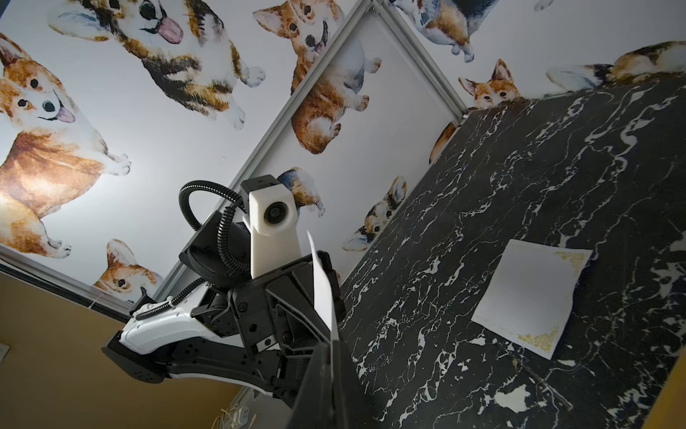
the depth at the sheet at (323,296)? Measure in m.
0.17 meters

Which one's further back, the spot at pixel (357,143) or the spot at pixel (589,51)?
the spot at pixel (357,143)

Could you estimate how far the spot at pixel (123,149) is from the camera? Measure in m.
0.59 meters

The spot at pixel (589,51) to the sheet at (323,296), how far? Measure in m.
0.61 meters

